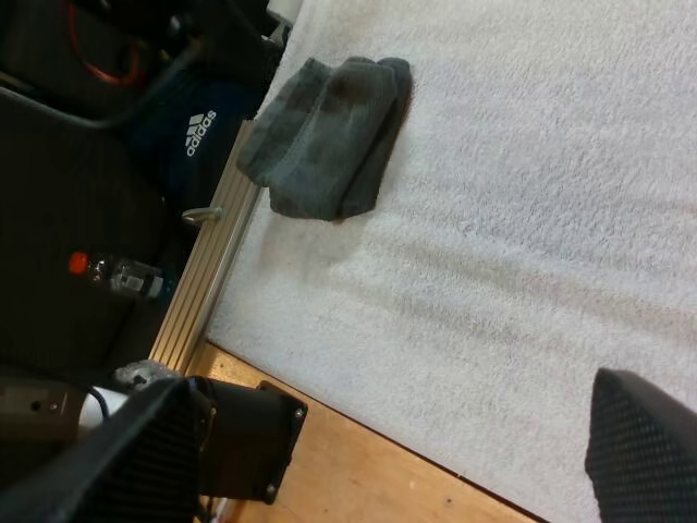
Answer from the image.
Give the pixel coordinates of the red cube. The camera can't see the red cube from here.
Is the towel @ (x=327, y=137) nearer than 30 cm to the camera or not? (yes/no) No.
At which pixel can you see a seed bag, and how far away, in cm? I don't see the seed bag anywhere in the frame.
